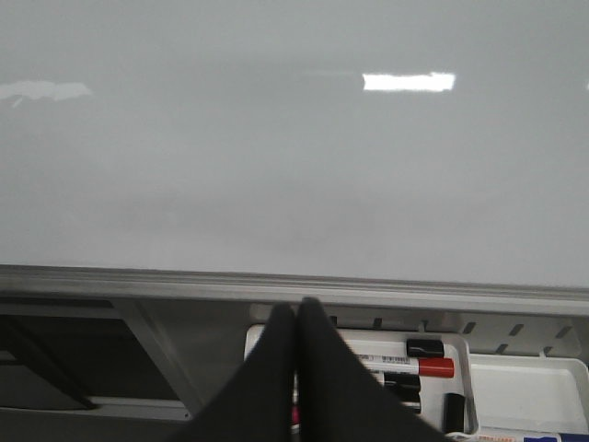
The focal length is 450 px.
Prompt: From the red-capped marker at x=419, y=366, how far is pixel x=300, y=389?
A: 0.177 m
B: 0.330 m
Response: B

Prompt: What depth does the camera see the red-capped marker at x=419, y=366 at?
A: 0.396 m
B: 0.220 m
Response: A

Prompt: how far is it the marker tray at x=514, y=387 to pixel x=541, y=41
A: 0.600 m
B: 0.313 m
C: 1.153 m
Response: B

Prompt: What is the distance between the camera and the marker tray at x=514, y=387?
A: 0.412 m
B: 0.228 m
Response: A

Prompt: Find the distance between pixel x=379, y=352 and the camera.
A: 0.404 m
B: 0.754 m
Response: A

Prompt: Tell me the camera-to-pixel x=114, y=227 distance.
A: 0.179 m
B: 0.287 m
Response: B

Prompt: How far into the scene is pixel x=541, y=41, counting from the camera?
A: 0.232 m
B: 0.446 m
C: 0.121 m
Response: A

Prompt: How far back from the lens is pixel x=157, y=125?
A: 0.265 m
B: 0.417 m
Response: A

